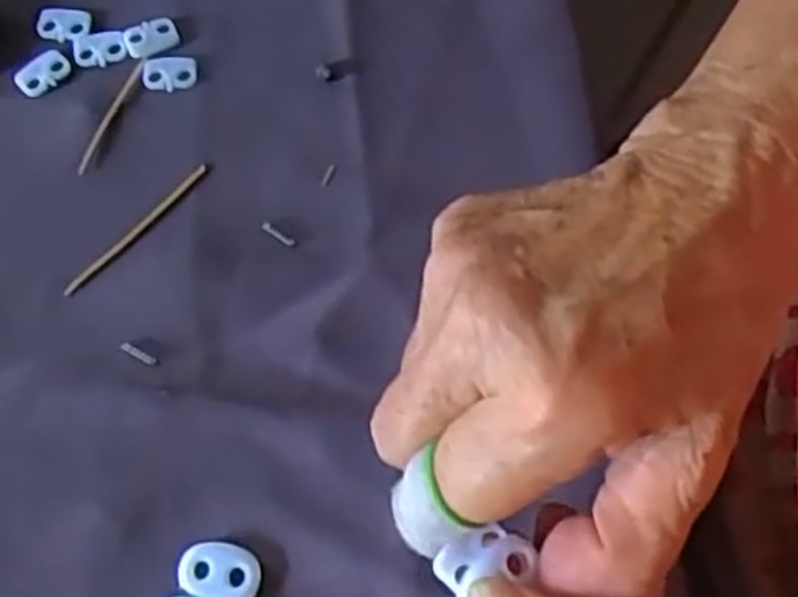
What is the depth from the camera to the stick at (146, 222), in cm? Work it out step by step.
Opposite edges: (64, 296), (210, 165)
Actual size across the view ≈ 6.4 cm
Size in pixels = √((210 − 64)² + (296 − 165)²) = 196 px
Focal length ≈ 930 px
Depth = focal length × actual size / size in pixels = 930 × 6.4 / 196 = 30.4 cm
